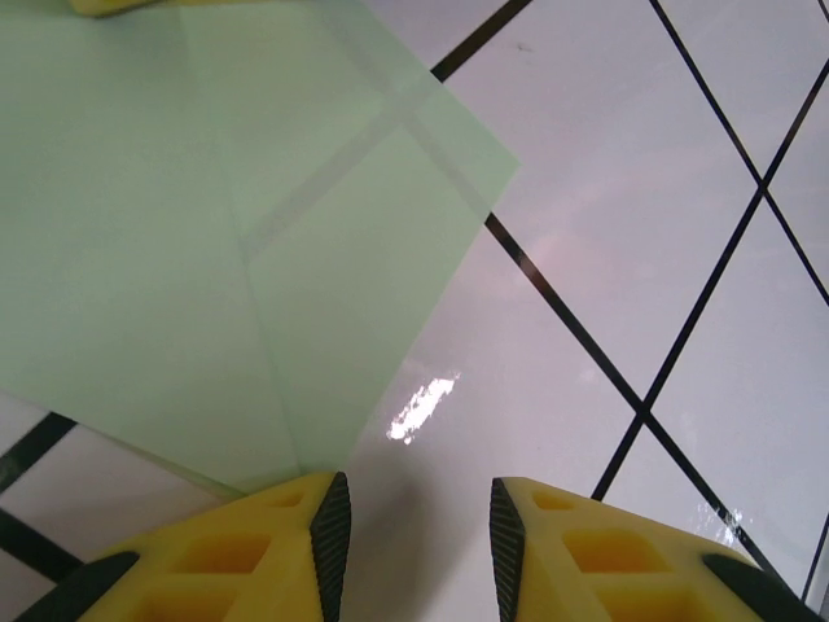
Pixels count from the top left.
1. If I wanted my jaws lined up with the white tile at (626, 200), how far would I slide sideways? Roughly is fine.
The horizontal offset in the image from the tool tip to the white tile at (626, 200) is 2 inches right.
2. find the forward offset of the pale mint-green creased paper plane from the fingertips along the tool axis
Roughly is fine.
The approach-axis offset between the TCP and the pale mint-green creased paper plane is 1 inch.
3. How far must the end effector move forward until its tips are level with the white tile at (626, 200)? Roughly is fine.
The gripper's remaining advance to be level with the white tile at (626, 200) is 3 inches.
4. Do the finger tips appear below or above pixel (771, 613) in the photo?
The finger tips appear above pixel (771, 613) in the photo.
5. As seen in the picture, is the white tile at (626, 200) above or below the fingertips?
The white tile at (626, 200) appears above the fingertips in the picture.
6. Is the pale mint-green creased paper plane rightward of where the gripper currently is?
no
